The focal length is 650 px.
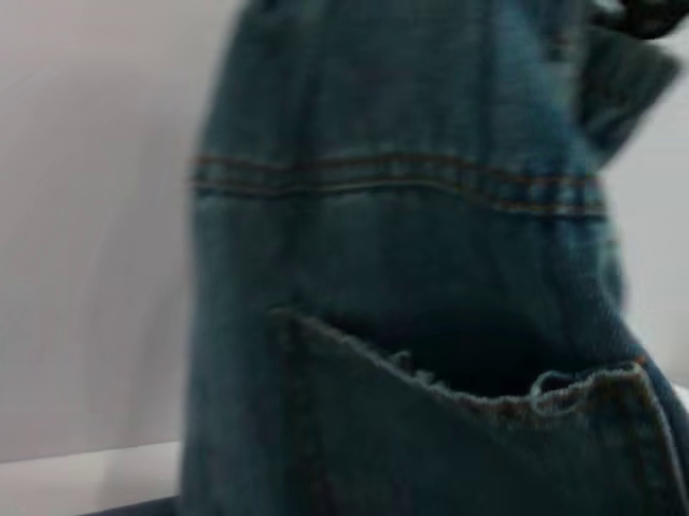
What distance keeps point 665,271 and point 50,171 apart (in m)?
0.606

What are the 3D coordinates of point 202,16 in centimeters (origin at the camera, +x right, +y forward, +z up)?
(-6.0, 29.5, 10.9)

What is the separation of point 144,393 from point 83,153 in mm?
146

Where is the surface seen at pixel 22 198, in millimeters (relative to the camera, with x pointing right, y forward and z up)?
(-141, 295, 28)

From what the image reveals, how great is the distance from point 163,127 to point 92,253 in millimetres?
71

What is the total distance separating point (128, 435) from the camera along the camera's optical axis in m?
0.381

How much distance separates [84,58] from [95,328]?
13.6cm

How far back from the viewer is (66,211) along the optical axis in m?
0.307

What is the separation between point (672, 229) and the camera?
655mm

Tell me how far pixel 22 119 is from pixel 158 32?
2.72 inches

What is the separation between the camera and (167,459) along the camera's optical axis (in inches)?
14.98

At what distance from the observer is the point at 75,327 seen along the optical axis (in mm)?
336

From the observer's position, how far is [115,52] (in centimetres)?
28.8

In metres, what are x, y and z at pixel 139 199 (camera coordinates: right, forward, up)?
(-0.097, 0.323, 0.030)

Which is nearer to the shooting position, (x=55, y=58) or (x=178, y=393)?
(x=55, y=58)

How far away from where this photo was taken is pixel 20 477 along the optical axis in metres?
0.336

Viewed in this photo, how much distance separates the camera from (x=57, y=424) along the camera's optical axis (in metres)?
0.354

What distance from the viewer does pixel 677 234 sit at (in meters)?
0.663

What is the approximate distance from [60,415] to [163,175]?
0.142 meters
